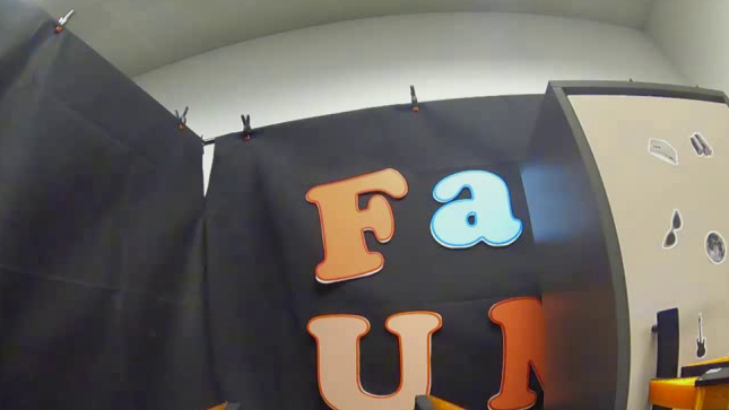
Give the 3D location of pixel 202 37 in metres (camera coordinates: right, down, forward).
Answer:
(-1.056, -1.342, 2.053)

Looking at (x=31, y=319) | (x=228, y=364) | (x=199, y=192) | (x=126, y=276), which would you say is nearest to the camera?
(x=31, y=319)

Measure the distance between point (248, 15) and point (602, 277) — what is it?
7.868 feet

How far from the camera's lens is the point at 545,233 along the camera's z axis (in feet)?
2.087

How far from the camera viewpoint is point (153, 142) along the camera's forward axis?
0.830 meters

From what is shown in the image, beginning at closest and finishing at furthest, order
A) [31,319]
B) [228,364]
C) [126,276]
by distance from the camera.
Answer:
[31,319] < [126,276] < [228,364]

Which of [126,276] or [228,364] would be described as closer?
[126,276]

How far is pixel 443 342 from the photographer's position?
0.747 m

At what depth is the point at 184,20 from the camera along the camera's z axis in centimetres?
185.7

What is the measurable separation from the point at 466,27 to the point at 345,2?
749 millimetres

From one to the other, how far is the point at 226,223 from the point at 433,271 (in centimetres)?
57.7

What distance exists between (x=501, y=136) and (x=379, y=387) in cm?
80.7

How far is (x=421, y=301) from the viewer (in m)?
0.800

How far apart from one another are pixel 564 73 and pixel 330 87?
1.276m

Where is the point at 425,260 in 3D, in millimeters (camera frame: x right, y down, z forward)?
(147, 147, 839)

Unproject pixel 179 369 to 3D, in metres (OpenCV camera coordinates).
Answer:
(-0.431, 0.436, 0.681)

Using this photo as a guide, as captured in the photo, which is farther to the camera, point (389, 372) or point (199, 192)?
point (199, 192)

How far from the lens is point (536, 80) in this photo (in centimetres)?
162.4

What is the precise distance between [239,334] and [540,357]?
0.735 metres

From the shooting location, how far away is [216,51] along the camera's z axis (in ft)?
6.977

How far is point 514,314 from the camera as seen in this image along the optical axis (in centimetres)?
72.1

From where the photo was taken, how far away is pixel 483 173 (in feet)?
2.961

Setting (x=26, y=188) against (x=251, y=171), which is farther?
(x=251, y=171)
